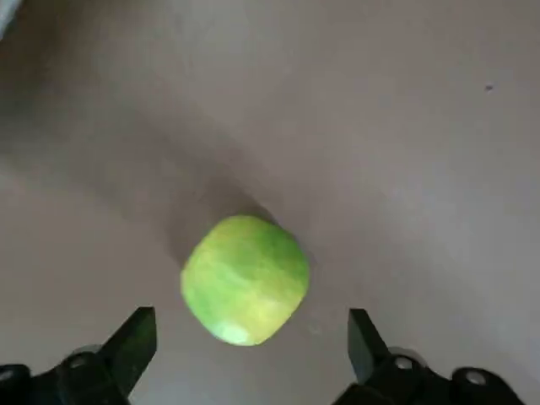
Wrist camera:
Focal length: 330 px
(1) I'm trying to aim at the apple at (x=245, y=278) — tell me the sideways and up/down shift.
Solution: left 0.7 centimeters / up 0.5 centimeters
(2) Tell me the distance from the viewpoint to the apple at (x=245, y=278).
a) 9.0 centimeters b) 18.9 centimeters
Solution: b
